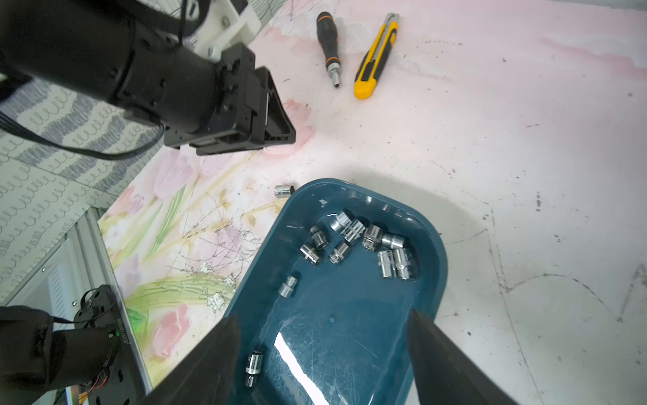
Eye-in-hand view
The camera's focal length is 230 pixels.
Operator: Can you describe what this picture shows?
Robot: A robot arm and gripper are near a floral-patterned surface that holds a tray of small metal pieces and a couple of hand tools.
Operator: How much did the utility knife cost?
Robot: The photo can't show its price.
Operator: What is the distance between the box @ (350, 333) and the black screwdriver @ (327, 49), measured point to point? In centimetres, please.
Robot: 39.6 centimeters
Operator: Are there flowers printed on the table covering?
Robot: Yes, there are pink flowers printed on it.
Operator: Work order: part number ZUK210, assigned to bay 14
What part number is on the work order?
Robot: ZUK210
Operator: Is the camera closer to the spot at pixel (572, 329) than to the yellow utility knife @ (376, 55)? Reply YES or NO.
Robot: YES
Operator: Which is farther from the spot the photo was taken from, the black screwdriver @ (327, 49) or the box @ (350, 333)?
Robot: The black screwdriver
